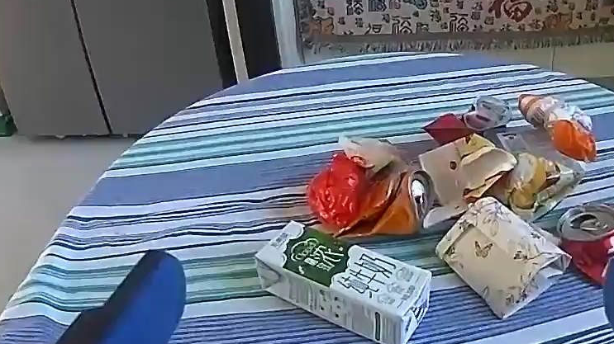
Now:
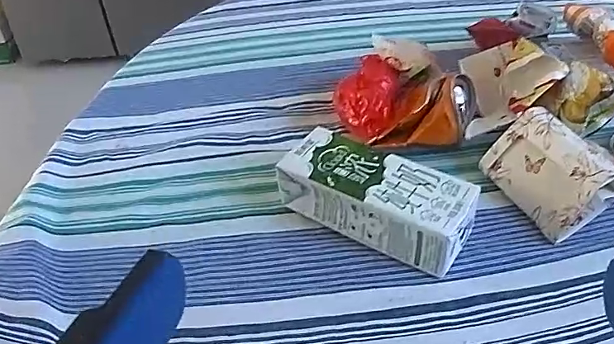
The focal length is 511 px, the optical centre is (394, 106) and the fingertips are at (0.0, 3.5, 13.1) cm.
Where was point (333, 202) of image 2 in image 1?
[304, 287]
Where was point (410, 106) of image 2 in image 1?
[373, 200]
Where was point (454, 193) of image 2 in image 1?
[408, 278]
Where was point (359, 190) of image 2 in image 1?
[325, 278]
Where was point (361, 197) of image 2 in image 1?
[327, 283]
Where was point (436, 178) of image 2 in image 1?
[393, 265]
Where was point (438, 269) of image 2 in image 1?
out of view
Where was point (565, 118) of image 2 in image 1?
[514, 205]
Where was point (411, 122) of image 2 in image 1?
[373, 215]
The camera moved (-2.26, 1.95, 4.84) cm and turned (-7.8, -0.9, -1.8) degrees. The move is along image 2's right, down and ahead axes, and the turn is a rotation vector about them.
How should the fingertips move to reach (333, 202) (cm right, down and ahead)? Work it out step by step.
Match in image 1: (304, 287)
Lens distortion: too large to triangulate
Depth ~ 30.6 cm
Right of the camera ~ -3.7 cm
Down from the camera ~ 5.9 cm
Offset = (right, down, depth) - fingertips = (-3.7, 5.9, 30.6) - (0.0, 3.5, 13.1) = (-3.7, 2.4, 17.5) cm
Between the fingers? no
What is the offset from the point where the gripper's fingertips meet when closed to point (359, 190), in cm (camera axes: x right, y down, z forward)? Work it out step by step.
Match in image 1: (325, 278)
Lens distortion: small
Corrected for the turn = (325, 278) rotated by (7.8, 0.9, 1.8) degrees = (331, 201)
Disparity in x = 331 - 359 = -28 px
Pixels from centre = 331 - 394 = -63 px
Depth = (focal length * move right - pixels from centre * move ahead) / disparity = (511 * (-2.26) - (-63) * 4.84) / (-28) = (-1154.86 - (-304.92)) / (-28) = -849.94 / (-28) = 30.4 cm
Right of the camera = (x - centre x) * depth / focal length = (359 - 394) * 30.4 / 511 = -2.1 cm
Down from the camera = (y - centre y) * depth / focal length = (190 - 106) * 30.4 / 511 = 5.0 cm
Offset = (right, down, depth) - fingertips = (-2.1, 5.0, 30.4) - (0.0, 3.5, 13.1) = (-2.1, 1.5, 17.3) cm
Between the fingers? no
